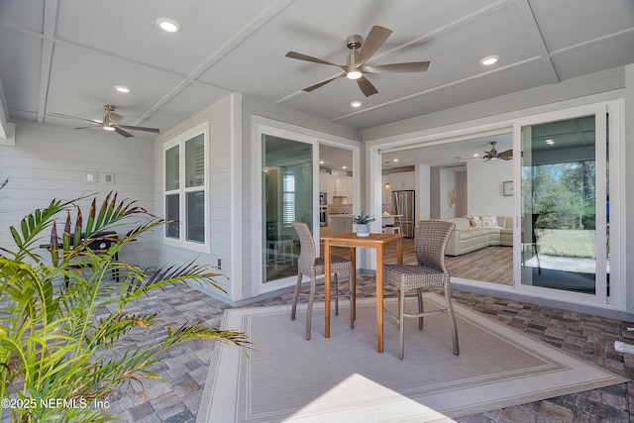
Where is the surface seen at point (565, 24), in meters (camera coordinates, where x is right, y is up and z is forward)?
(1.93, 1.46, 2.36)

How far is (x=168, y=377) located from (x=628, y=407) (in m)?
2.86

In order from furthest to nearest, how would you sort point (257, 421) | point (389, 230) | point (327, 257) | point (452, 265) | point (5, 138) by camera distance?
point (389, 230)
point (452, 265)
point (5, 138)
point (327, 257)
point (257, 421)

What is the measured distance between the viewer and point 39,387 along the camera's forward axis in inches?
33.6

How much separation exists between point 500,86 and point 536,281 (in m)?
2.36

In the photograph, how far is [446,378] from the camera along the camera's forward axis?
2.05 meters

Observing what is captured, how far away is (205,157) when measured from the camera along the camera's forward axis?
163 inches

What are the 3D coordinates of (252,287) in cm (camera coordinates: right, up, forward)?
(-81, -95, 377)

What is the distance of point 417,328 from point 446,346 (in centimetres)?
39

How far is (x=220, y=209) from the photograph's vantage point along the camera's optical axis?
153 inches

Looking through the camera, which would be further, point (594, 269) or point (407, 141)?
point (407, 141)

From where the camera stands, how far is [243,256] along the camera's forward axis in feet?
12.1

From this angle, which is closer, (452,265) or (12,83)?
(12,83)

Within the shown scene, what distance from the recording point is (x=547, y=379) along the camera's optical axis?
2.03 m

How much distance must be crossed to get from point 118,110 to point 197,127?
108cm

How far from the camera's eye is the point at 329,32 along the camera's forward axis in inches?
96.1

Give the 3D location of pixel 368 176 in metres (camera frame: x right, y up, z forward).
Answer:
(0.90, 0.61, 5.31)

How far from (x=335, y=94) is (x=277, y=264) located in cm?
235

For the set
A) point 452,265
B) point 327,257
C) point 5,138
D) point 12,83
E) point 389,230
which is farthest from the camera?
point 389,230

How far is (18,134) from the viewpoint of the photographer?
4500mm

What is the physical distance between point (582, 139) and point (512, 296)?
1970 mm

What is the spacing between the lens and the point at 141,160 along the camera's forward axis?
5660 millimetres

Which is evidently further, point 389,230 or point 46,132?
point 389,230
